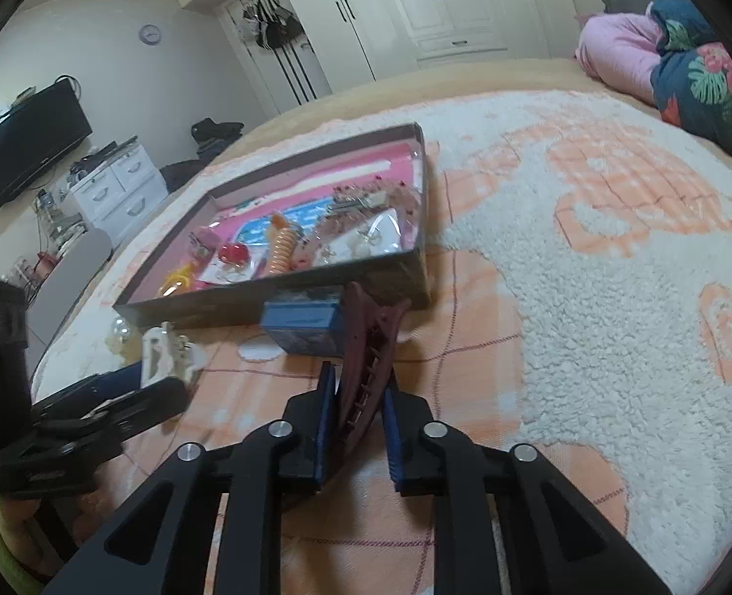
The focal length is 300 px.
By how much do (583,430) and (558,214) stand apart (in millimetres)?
140

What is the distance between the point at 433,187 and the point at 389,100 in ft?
1.934

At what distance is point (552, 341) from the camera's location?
110mm

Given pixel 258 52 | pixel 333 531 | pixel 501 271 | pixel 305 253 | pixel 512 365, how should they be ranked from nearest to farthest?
pixel 333 531, pixel 512 365, pixel 501 271, pixel 305 253, pixel 258 52

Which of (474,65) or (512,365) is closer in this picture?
(512,365)

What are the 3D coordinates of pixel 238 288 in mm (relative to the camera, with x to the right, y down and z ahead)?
(-74, -6, 162)

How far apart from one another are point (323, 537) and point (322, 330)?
8.9 cm

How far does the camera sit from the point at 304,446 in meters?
0.073

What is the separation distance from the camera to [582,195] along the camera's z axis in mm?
168

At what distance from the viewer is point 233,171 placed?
574 mm

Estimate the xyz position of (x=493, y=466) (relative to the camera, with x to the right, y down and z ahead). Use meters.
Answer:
(0.033, 0.043, 0.063)

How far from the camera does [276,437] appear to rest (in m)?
0.072

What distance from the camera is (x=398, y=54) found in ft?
6.125

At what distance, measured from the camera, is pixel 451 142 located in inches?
11.49

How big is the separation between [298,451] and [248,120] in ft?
11.166

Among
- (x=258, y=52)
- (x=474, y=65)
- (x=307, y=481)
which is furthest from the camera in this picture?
(x=258, y=52)

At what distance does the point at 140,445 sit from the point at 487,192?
30.6 centimetres

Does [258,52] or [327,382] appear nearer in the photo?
[327,382]

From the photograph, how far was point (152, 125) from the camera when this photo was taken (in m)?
1.521

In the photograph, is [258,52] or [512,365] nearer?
[512,365]

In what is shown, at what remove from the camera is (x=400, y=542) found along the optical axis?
75mm

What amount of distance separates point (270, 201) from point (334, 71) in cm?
253.0

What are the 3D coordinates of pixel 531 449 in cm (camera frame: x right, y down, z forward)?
(4.5, 4.1, 6.5)
